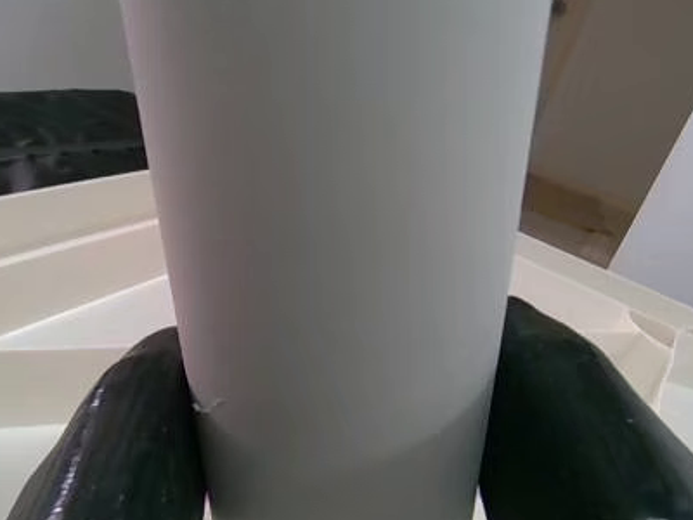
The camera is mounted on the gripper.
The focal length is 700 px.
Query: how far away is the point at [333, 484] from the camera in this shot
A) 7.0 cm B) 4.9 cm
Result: A)
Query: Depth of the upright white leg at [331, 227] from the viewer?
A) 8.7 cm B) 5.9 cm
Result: B)
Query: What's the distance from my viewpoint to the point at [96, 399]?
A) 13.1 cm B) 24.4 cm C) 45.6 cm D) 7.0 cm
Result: D)
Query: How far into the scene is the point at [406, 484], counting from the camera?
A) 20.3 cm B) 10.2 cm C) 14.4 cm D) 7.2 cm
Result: D)
